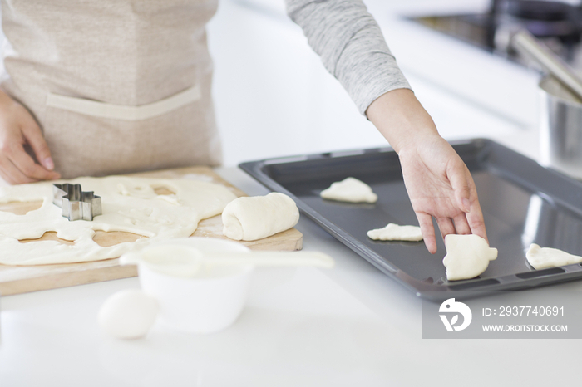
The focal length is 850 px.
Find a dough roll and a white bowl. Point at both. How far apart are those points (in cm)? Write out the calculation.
Dough roll: pixel (258, 217), depth ≈ 88.7 cm
White bowl: pixel (198, 290), depth ≈ 71.0 cm
Offset in the image plane ≈ 7.1 cm
Depth offset = 88.7 - 71.0 = 17.7 cm
Distance = √(offset in the image plane² + depth offset²) = √(7.1² + 17.7²) = 19.1 cm
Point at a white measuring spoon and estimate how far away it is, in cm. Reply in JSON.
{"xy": [199, 259], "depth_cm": 72.8}
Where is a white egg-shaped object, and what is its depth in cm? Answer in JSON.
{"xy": [128, 314], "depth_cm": 71.7}
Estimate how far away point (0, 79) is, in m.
1.123
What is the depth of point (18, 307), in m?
0.781
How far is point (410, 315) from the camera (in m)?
0.808
